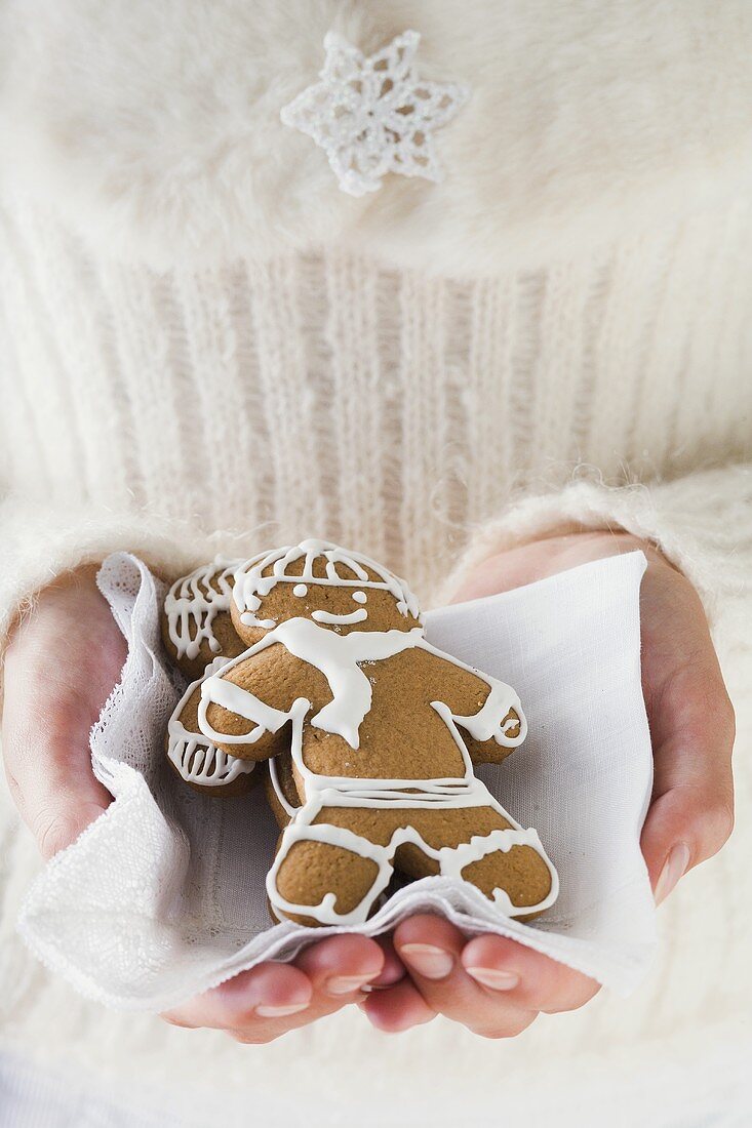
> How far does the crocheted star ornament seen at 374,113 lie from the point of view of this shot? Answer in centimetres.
47.8 centimetres
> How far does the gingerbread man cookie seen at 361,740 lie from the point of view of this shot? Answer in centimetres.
39.3 centimetres
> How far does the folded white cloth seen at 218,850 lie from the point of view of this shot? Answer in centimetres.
40.8 centimetres
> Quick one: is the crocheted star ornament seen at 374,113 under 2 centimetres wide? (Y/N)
N
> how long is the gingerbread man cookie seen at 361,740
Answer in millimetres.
114 millimetres
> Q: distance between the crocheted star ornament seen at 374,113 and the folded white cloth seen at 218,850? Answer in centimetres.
22.8 centimetres
